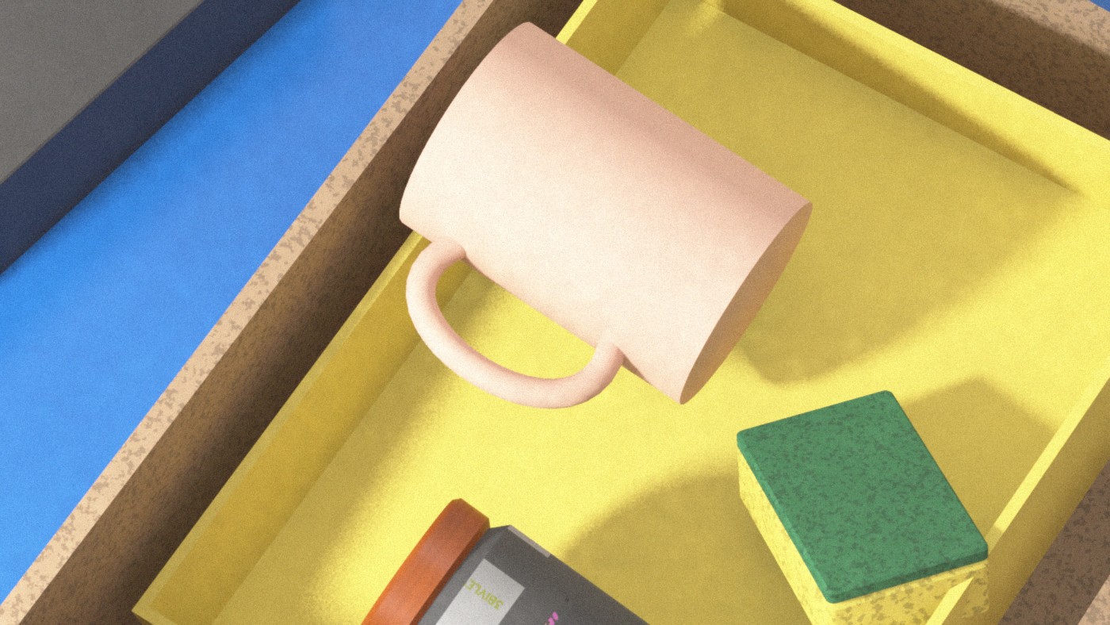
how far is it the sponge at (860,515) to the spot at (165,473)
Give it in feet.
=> 0.8 feet
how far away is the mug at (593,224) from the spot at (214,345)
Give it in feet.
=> 0.4 feet
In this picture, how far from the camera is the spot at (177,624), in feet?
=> 4.5 feet
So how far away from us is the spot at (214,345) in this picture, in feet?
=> 4.5 feet
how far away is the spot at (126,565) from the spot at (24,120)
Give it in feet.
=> 0.6 feet
